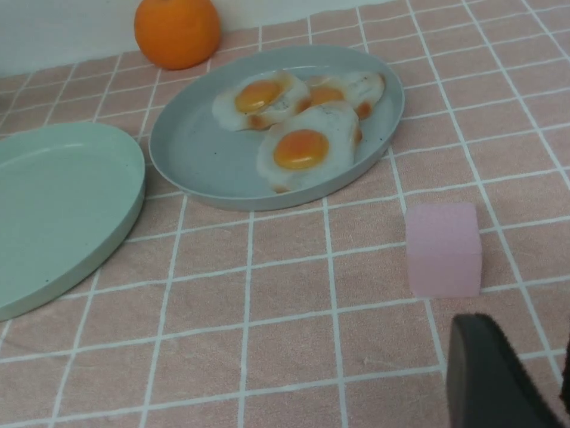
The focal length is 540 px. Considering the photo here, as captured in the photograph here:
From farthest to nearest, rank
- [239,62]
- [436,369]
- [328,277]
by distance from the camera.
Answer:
[239,62]
[328,277]
[436,369]

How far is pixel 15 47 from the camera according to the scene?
58.0cm

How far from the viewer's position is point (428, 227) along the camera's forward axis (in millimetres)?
264

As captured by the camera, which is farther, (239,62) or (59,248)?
(239,62)

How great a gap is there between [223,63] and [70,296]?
274mm

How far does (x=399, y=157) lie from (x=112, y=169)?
8.45 inches

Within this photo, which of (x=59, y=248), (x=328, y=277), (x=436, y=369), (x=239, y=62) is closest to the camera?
(x=436, y=369)

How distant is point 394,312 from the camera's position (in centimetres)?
27.4

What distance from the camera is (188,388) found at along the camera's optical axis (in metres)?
0.271

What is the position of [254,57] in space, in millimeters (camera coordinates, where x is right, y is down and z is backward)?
(-26, -136, -475)

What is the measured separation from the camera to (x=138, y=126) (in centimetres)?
46.5

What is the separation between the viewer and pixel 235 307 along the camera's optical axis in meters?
0.302

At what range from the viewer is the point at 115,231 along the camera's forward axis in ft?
1.138

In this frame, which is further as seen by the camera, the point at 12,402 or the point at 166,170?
the point at 166,170

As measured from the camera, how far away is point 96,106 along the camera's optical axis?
50.7 cm

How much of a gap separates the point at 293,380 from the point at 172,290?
0.100 metres

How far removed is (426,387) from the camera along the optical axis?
0.793 ft

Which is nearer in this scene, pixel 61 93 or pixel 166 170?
pixel 166 170

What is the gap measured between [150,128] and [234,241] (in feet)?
0.554

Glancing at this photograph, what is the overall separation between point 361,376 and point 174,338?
10.5 centimetres

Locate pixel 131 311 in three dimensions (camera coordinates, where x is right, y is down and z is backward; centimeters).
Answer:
(-8.8, 5.6, -31.6)

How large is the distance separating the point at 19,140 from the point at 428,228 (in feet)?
1.158

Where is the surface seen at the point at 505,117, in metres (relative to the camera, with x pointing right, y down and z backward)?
(0.152, -0.066, -0.367)
